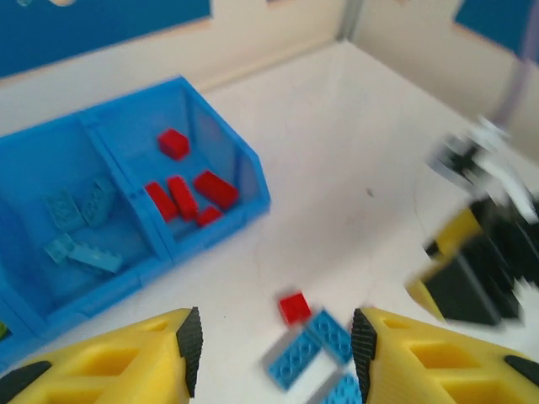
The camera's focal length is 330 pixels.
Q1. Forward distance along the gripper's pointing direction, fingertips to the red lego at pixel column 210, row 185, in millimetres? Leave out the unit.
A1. 389

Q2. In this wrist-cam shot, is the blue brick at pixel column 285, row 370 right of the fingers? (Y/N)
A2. Y

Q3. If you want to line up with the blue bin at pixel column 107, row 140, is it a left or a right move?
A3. left

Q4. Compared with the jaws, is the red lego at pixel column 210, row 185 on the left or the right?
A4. left

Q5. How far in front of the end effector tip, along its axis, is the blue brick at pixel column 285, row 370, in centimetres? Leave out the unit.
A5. 18.0

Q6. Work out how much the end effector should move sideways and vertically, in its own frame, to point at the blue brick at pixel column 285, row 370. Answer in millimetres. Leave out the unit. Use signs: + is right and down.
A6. 14, 257

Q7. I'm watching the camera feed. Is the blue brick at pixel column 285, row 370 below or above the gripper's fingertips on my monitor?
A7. below

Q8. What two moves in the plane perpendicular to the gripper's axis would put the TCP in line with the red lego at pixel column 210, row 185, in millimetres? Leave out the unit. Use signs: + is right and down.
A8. -93, 122

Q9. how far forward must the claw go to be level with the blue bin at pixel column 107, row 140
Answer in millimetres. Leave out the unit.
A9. 340

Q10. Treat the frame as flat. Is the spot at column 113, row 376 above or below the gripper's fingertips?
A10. below

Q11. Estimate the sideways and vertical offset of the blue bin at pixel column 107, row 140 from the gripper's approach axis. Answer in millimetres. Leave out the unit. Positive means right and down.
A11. -210, 40

